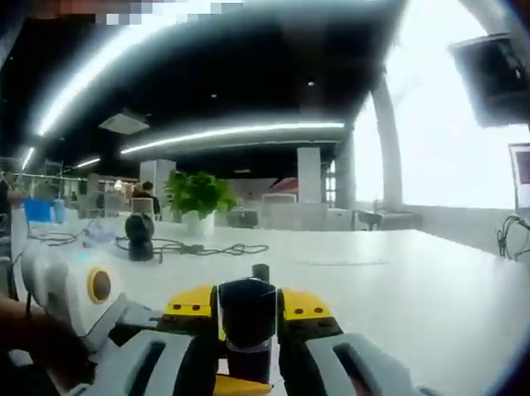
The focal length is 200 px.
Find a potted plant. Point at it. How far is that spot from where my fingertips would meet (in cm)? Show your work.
Where the fingertips would meet: at (271, 275), depth ≈ 12.8 cm
Potted plant: at (200, 194), depth ≈ 87.6 cm
Ahead = object depth - fingertip depth = 87.6 - 12.8 = 74.8 cm
Right of the fingertips ≈ -26.3 cm
Down from the fingertips ≈ -6.1 cm
Distance = √(ahead² + right² + down²) = √(74.8² + (-26.3)² + (-6.1)²) = 79.5 cm
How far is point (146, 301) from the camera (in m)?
0.274
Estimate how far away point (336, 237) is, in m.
0.938
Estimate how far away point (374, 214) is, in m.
1.706
